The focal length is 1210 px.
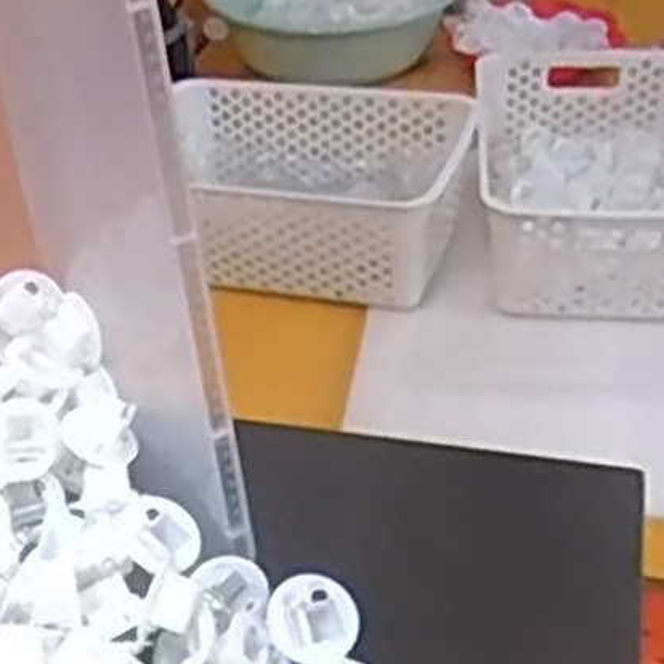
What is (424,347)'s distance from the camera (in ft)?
3.384

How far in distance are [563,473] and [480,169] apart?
641 mm

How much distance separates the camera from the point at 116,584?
43.7 centimetres

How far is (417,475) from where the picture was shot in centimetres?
51.7

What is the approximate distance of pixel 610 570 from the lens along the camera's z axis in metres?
0.480

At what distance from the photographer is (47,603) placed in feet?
1.388

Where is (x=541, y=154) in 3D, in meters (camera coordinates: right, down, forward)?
(0.194, -0.164, 1.148)

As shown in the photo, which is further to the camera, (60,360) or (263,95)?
(263,95)

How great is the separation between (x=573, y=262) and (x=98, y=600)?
0.659 m

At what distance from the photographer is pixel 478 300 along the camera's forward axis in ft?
3.423

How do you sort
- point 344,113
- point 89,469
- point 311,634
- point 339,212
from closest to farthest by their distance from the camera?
point 311,634
point 89,469
point 339,212
point 344,113

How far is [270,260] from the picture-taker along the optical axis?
3.456 feet

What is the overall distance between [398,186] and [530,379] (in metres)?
0.236

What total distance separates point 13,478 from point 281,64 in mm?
1029

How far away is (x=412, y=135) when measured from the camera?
3.827 ft

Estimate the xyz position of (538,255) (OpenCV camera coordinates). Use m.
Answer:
(0.166, -0.062, 0.999)

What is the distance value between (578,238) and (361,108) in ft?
0.917

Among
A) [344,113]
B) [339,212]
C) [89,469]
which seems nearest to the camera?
[89,469]

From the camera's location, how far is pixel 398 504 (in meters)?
0.504

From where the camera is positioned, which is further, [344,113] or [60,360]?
[344,113]

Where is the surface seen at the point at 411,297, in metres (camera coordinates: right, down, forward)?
(0.068, -0.029, 1.048)

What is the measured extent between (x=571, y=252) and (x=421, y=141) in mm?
228
